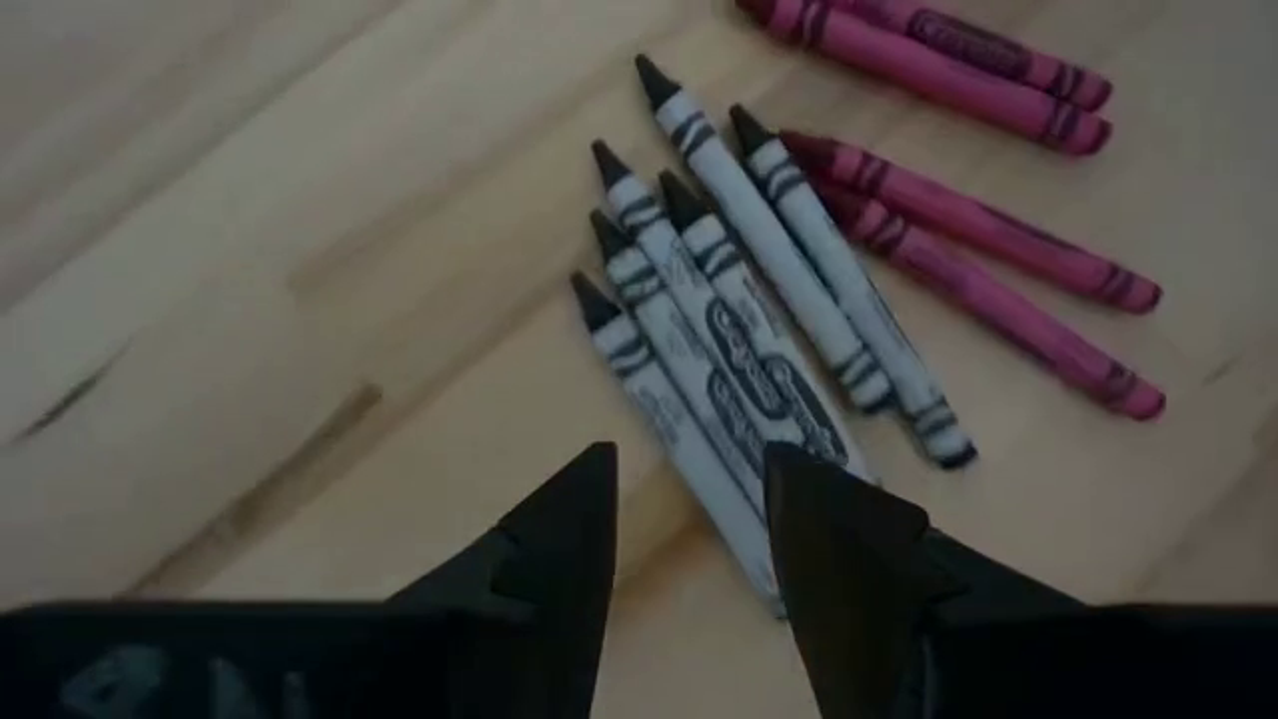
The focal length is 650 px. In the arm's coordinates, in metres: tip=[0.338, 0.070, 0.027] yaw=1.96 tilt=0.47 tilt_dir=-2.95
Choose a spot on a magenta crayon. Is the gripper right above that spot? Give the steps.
Magenta crayon: pixel (875, 228)
Going straight down, the gripper lands at: (677, 470)
Error right in the picture: about 0.044 m
Error up in the picture: about 0.053 m
Picture right, in the arm's axes = (cos(yaw), sin(yaw)) = (cos(1.96), sin(1.96)) = (-0.379, 0.925)
Picture up, in the arm's axes = (-sin(yaw), cos(yaw)) = (-0.925, -0.379)
Move = error right * picture right + error up * picture up = 0.044 * (-0.379, 0.925) + 0.053 * (-0.925, -0.379) = (-0.066, 0.021) m
New position = tip + move = (0.338, 0.070) + (-0.066, 0.021) = (0.272, 0.091) m
Distance to move = sqrt((-0.066)^2 + 0.021^2) = 0.069 m
Lined up (within 0.02 m)? 0.069 >= 0.02, so no
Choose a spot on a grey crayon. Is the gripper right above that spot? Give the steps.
Grey crayon: pixel (681, 118)
Going straight down, the gripper lands at: (677, 470)
Error right in the picture: about 0.001 m
Error up in the picture: about 0.075 m
Picture right, in the arm's axes = (cos(yaw), sin(yaw)) = (cos(1.96), sin(1.96)) = (-0.379, 0.925)
Picture up, in the arm's axes = (-sin(yaw), cos(yaw)) = (-0.925, -0.379)
Move = error right * picture right + error up * picture up = 0.001 * (-0.379, 0.925) + 0.075 * (-0.925, -0.379) = (-0.070, -0.028) m
New position = tip + move = (0.338, 0.070) + (-0.070, -0.028) = (0.268, 0.042) m
Distance to move = sqrt((-0.070)^2 + (-0.028)^2) = 0.075 m
Lined up (within 0.02 m)? 0.075 >= 0.02, so no
